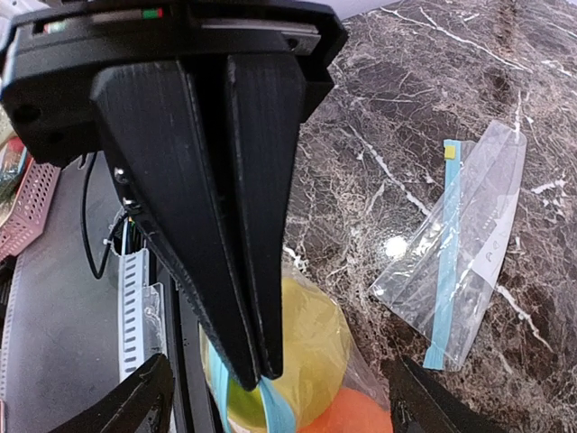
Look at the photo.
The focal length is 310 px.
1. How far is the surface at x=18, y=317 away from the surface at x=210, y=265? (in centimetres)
58.0 cm
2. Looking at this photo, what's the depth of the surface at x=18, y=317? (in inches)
15.4 in
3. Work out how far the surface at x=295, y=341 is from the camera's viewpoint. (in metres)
0.102 m
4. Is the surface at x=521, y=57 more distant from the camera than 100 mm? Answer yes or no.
Yes
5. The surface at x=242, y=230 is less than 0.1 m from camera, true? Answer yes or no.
Yes
